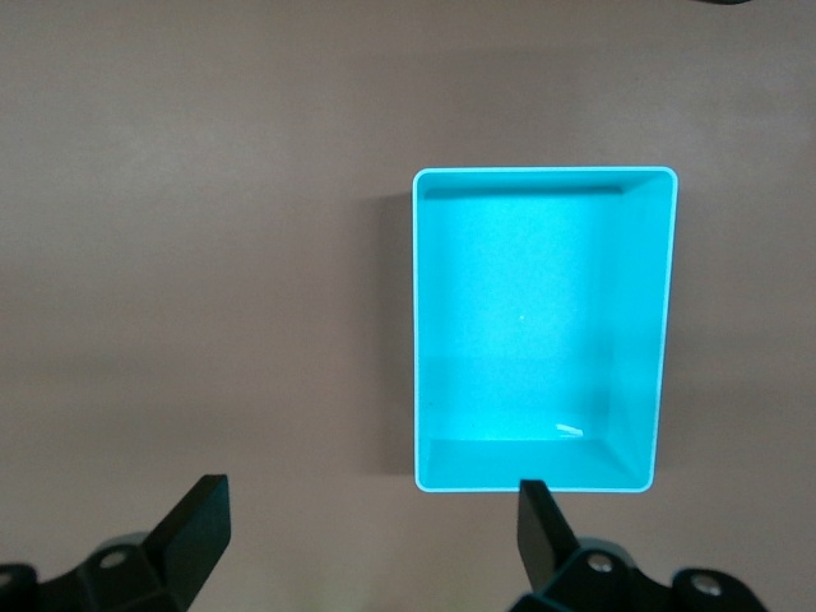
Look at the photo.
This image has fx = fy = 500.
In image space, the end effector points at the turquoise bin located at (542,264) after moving up.
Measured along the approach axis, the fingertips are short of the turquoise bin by 395 mm.
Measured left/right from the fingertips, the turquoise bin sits 161 mm to the right.
